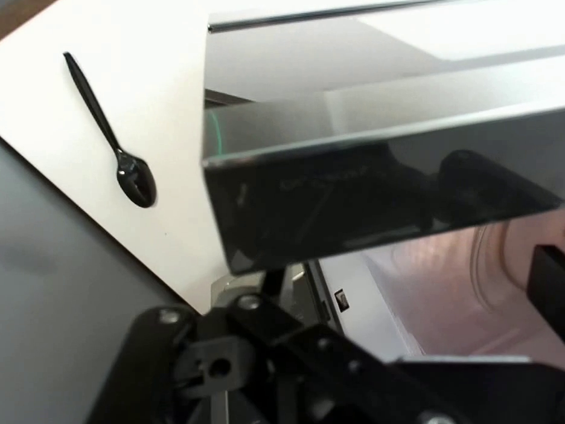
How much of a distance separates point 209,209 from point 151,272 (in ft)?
0.321

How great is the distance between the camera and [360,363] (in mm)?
85

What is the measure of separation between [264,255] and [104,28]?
299 millimetres

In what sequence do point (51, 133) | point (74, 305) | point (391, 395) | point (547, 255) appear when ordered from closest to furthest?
1. point (391, 395)
2. point (547, 255)
3. point (51, 133)
4. point (74, 305)

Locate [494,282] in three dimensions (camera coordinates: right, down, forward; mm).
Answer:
(245, 81, 489)

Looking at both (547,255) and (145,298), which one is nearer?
(547,255)

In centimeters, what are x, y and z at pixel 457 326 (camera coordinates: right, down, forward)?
(20.9, 13.7, 51.1)

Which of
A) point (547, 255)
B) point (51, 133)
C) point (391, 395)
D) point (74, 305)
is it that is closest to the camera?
point (391, 395)

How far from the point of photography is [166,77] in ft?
1.216

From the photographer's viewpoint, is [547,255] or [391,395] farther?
[547,255]

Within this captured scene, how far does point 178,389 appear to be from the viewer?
9.5cm

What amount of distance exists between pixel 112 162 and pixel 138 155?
2.3cm

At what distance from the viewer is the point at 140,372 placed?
9.2cm

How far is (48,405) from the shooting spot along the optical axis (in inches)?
20.22

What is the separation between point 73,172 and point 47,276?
0.359 feet

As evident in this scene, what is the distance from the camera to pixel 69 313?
458 millimetres

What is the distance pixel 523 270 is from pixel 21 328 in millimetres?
531

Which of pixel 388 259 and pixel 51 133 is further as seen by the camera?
pixel 388 259

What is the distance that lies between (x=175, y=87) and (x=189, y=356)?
0.309 meters

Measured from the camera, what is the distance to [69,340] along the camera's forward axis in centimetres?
47.0

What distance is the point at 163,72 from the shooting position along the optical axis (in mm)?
368

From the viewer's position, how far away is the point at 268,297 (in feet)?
0.396

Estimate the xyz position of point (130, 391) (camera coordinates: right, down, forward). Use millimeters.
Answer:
(-29, 34, 87)
